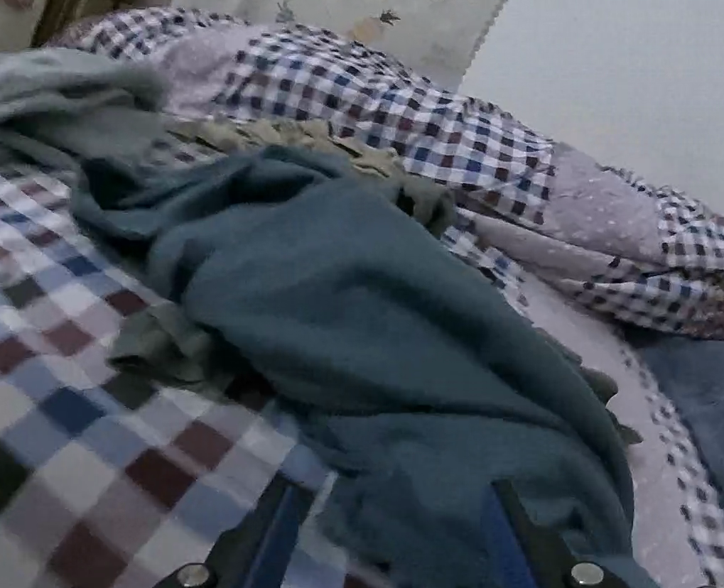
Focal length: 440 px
Input: Find which of the spot at pixel x=328, y=355 and the spot at pixel x=99, y=194 lies farther from the camera.
Output: The spot at pixel x=99, y=194.
Input: checking depth order, the spot at pixel x=204, y=292 or the spot at pixel x=33, y=234 nearer the camera?
Output: The spot at pixel x=204, y=292.
Input: camera distance: the spot at pixel x=526, y=305 less than the spot at pixel x=516, y=529?
Output: No.
